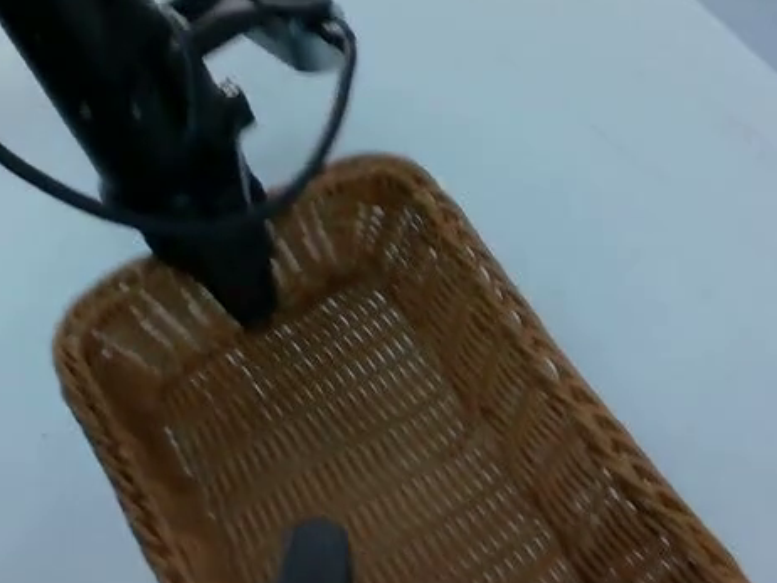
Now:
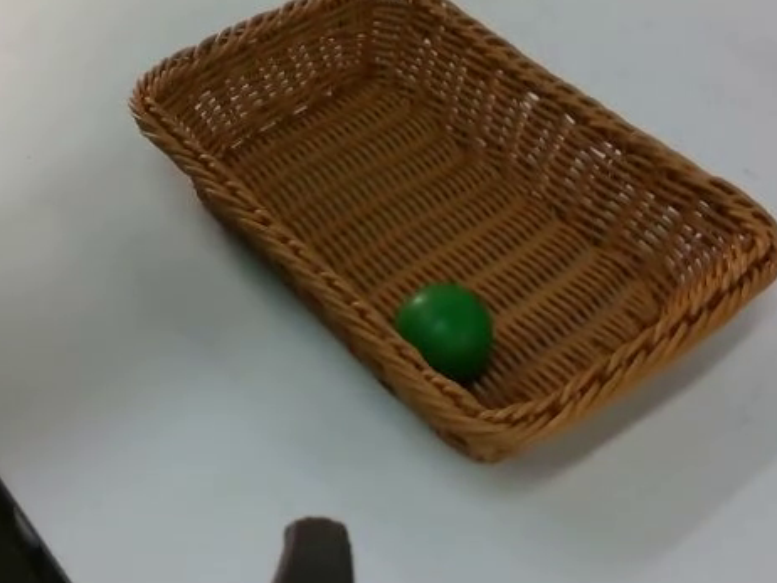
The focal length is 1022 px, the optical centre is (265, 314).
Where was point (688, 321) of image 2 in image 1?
out of view
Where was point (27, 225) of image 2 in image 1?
[34, 543]
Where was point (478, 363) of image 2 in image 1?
out of view
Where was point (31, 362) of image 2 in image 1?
out of view
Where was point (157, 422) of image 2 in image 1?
out of view
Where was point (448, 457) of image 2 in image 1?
out of view
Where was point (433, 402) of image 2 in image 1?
out of view
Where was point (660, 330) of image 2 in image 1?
out of view
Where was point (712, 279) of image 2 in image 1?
out of view
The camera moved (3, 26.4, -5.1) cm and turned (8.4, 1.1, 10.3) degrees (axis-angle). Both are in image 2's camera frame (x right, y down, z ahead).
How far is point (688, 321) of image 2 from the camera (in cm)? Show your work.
Match in image 1: out of view, so can't triangulate
Estimated depth ~ 42.0 cm
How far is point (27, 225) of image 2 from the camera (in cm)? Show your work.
Match in image 1: (34, 543)
Lens distortion: small
Without the rotation = (34, 543) rotated by (-8.4, -1.1, -10.3) degrees = (63, 750)
Disparity in y = 750 - 225 = 525 px
Pixels from centre = 750 - 314 = 436 px
Depth = (focal length * move down - pixels from centre * move ahead) / disparity = (1022 * 26.4 - 436 * (-5.1)) / 525 = (26980.8 - (-2223.6)) / 525 = 29204.4 / 525 = 55.6 cm
